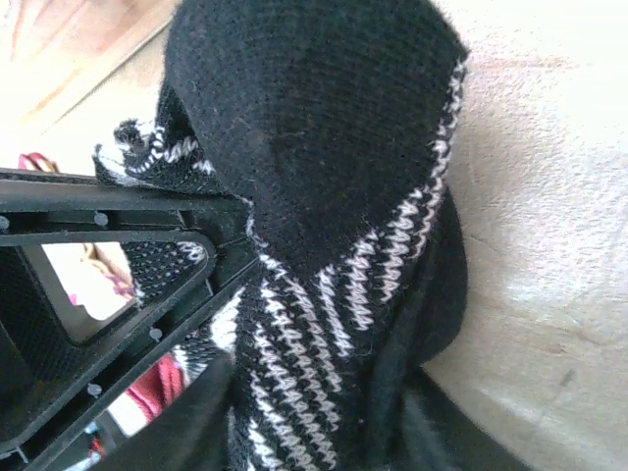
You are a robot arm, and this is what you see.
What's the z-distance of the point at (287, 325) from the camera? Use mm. I'd estimate 65 mm.
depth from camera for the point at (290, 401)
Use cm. Approximately 6.9 cm.
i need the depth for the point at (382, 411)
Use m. Maybe 0.072 m.
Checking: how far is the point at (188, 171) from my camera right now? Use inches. Depth: 2.8 in.
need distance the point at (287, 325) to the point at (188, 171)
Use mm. Approximately 33 mm.
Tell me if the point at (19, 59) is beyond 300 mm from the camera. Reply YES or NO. NO.
